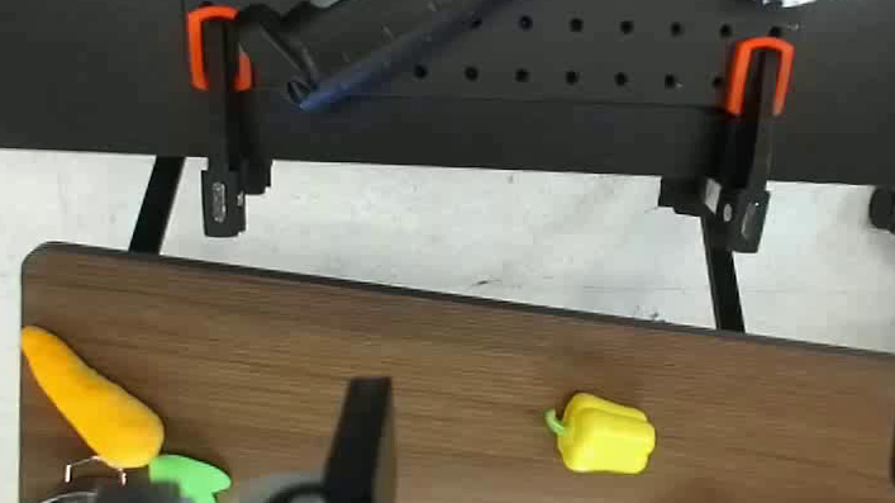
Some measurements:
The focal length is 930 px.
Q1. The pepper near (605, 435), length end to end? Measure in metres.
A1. Around 0.07 metres, longest side.

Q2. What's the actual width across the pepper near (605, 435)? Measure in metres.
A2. Approximately 0.05 metres.

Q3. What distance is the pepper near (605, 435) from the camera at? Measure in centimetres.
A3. Around 59 centimetres.

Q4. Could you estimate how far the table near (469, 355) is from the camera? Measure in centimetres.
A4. About 61 centimetres.

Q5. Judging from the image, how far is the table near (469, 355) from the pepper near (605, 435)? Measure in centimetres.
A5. ~10 centimetres

